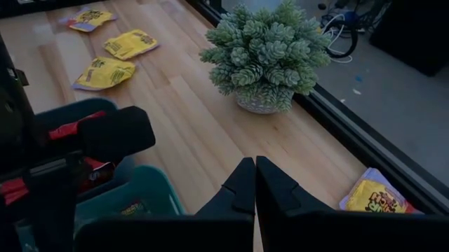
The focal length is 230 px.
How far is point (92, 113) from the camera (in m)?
0.266
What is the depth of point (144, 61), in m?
0.403
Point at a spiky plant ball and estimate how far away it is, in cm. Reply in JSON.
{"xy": [267, 54], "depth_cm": 23.9}
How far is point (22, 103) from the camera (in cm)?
13.7
